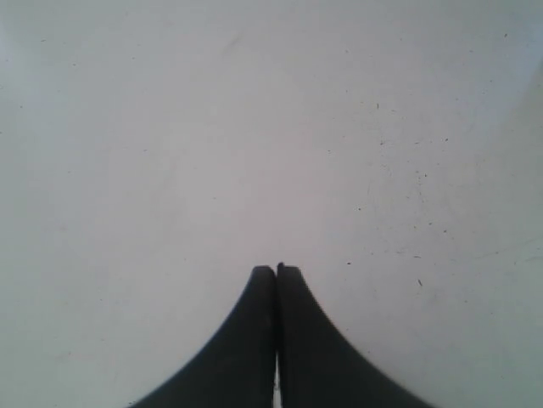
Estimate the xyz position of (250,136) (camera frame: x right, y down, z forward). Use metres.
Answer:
(-0.015, -0.037, 0.317)

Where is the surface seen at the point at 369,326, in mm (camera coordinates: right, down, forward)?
(54, 77, 230)

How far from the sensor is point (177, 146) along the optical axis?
0.31 meters

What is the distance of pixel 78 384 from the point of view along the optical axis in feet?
0.72

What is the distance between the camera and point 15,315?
0.800ft

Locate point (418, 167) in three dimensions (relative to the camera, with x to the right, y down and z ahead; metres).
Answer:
(0.104, -0.012, 0.293)

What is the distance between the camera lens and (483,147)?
0.30 m

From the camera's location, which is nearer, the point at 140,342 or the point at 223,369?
the point at 223,369

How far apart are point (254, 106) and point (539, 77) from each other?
0.771ft

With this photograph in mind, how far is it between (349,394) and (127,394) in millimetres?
187

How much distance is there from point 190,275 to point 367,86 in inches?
8.37

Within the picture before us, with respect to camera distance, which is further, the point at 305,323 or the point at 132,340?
the point at 132,340

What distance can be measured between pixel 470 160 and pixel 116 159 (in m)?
0.25

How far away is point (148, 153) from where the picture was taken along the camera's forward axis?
31.1 cm

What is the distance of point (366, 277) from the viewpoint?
0.25 metres

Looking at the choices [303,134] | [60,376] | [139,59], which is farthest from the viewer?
[139,59]

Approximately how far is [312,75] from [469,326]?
229 mm

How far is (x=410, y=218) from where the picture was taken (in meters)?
0.27

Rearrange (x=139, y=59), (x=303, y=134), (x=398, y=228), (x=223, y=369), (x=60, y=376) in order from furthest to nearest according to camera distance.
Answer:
(x=139, y=59), (x=303, y=134), (x=398, y=228), (x=60, y=376), (x=223, y=369)

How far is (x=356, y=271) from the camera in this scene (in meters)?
0.25

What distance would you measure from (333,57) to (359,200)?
0.524 feet

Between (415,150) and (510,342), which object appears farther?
(415,150)

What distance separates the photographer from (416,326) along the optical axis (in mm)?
229
